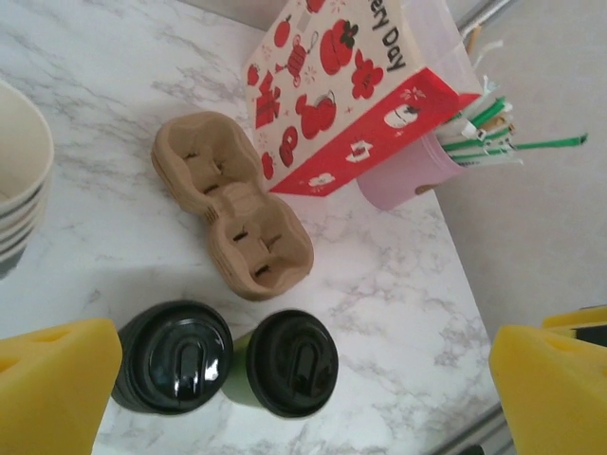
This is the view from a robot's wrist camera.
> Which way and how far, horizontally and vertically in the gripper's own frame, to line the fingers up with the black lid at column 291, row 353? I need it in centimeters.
To line the gripper up with the black lid at column 291, row 353 in its own frame, it should move 1.2 centimeters to the left and 16.6 centimeters down.
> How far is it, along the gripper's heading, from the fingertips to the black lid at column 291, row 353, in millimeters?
Only counting the approach direction, the black lid at column 291, row 353 is forward of the fingertip plane by 143 millimeters.
